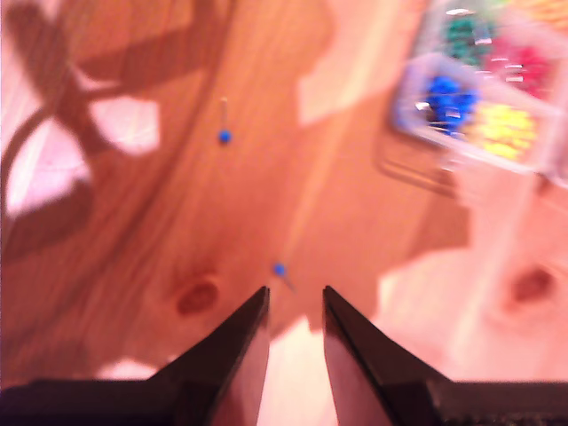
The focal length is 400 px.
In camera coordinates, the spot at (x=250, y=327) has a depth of 10.1 cm.
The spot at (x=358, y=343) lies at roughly 9.2 cm from the camera.
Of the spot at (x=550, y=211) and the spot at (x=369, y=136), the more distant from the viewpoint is the spot at (x=550, y=211).
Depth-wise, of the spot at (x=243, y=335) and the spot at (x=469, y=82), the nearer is the spot at (x=243, y=335).
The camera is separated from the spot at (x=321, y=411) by 17.0 cm.
